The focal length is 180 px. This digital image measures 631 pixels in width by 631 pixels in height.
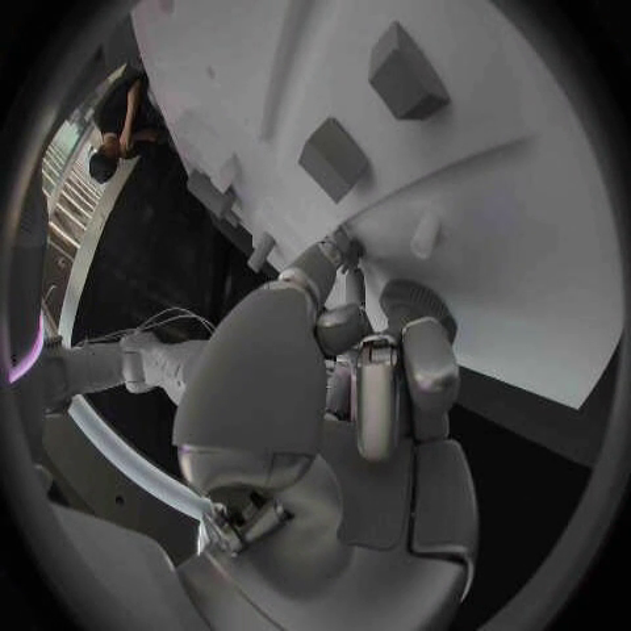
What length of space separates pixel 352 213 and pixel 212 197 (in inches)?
7.25

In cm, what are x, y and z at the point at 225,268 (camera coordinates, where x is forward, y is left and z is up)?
(124.5, 70.8, 30.0)

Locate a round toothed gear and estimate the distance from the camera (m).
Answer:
[421, 306], 0.108 m

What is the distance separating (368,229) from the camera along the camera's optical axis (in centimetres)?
10.5

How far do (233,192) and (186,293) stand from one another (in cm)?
125.6

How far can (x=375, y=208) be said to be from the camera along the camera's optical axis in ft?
0.286

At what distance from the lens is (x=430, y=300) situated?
10.6 centimetres

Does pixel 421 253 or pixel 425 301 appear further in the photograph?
pixel 425 301

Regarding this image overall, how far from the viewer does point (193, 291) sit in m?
1.141

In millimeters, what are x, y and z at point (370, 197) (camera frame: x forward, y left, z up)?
(75, -25, 45)

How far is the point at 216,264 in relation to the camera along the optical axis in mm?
1194

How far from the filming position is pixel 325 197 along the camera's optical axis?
0.096 m

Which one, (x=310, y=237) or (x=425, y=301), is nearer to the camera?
(x=425, y=301)

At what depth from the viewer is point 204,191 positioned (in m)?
0.171

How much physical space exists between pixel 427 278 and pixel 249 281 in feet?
4.383

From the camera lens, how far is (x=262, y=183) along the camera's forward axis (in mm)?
135

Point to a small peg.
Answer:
(423,237)

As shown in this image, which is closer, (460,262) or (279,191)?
(460,262)

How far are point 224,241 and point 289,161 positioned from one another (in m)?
1.321
